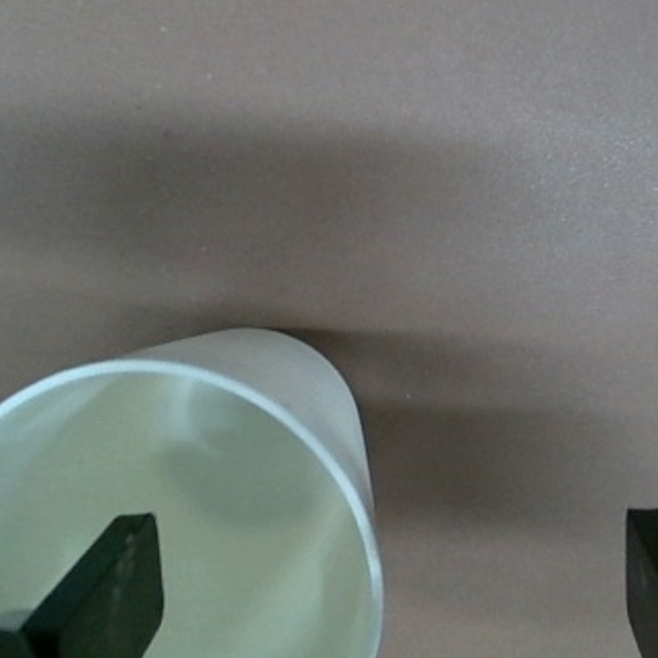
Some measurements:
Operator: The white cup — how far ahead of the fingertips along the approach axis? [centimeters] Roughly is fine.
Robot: Only counting the approach direction, the white cup is forward of the fingertip plane by 4 centimeters.
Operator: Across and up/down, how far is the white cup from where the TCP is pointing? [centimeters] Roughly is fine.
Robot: Lining the jaws up with the white cup requires a translation of 4 centimeters to the left and 0 centimeters up.
